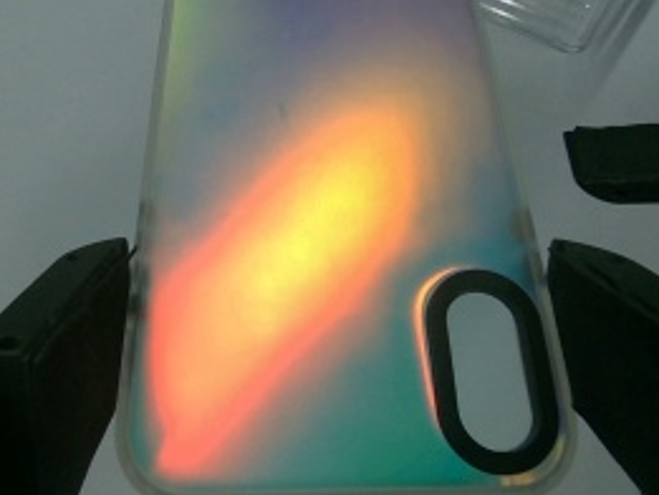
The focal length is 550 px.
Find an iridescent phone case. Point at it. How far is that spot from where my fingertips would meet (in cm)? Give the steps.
Where the fingertips would meet: at (325, 276), depth ~ 11.4 cm
Iridescent phone case: at (334, 218), depth ~ 9.1 cm
Ahead = object depth - fingertip depth = 9.1 - 11.4 = -2.3 cm
Right of the fingertips ~ 0.0 cm
Down from the fingertips ~ -1.1 cm
Total distance = sqrt(ahead**2 + right**2 + down**2) = sqrt((-2.3)**2 + 0.0**2 + (-1.1)**2) = 2.5 cm
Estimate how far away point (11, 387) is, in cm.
6.4
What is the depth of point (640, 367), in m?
0.07
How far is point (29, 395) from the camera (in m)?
0.06
